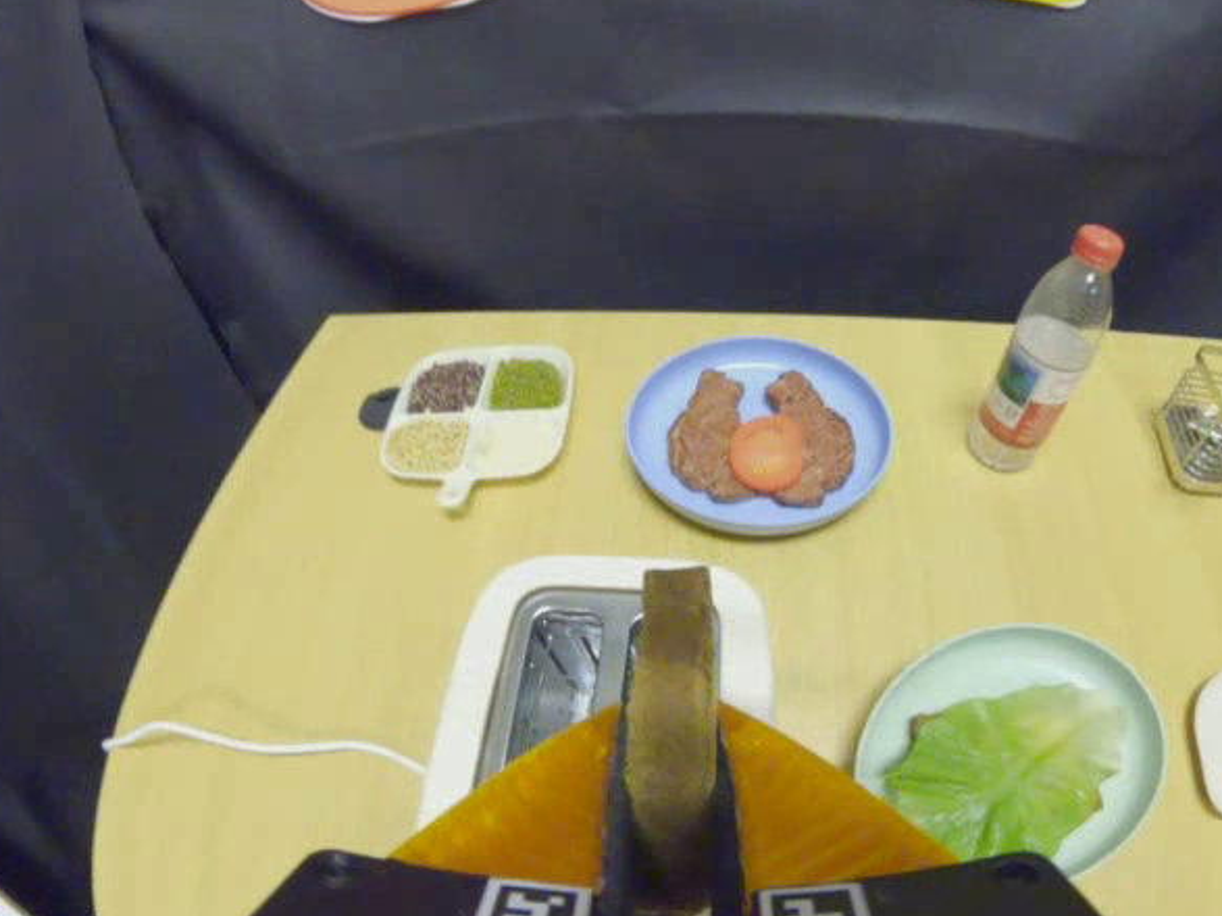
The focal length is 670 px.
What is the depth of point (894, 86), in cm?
57.2
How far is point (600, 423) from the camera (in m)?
0.554
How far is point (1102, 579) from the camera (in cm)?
42.1
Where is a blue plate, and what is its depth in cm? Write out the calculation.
Location: (756, 361)
Edge pixels: (627, 437), (892, 437)
Apparent size = 892 - 627 = 265 px
Real size: about 20.7 cm
Depth = focal length * real size / apparent size = 670 * 20.7 / 265 = 52.3 cm
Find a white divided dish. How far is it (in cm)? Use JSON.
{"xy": [515, 440], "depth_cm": 51.6}
